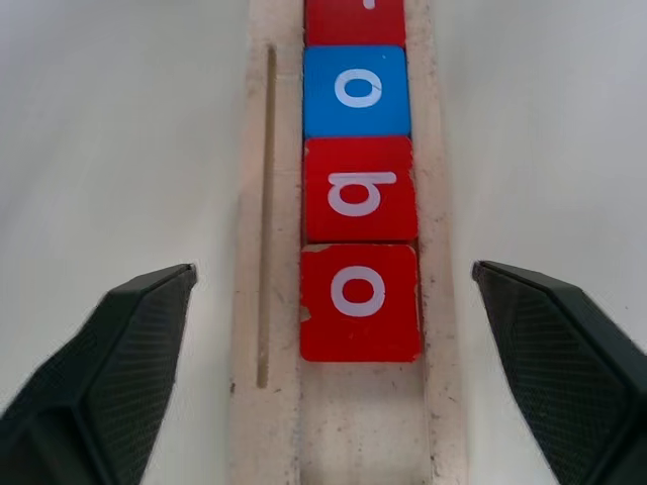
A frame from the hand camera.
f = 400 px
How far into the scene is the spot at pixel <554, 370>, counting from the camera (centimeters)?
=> 7.2 cm.
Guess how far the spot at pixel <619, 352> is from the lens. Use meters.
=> 0.061 m.
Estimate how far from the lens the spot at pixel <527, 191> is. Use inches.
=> 4.8 in.
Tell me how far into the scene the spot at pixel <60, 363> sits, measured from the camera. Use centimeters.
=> 6.0 cm.
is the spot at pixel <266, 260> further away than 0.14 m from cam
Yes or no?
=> No.
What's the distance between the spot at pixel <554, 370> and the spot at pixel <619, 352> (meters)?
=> 0.013 m.
